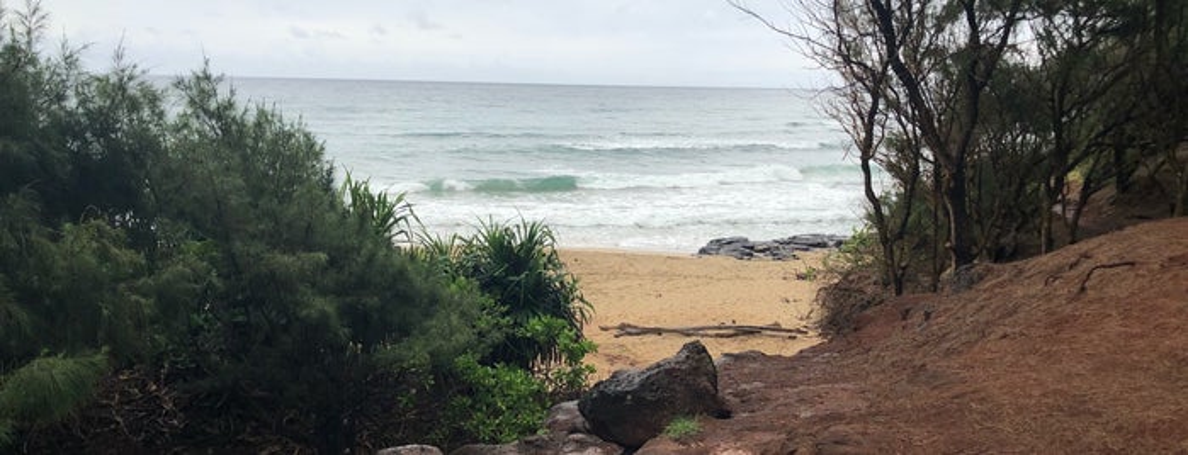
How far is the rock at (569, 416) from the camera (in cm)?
623.8
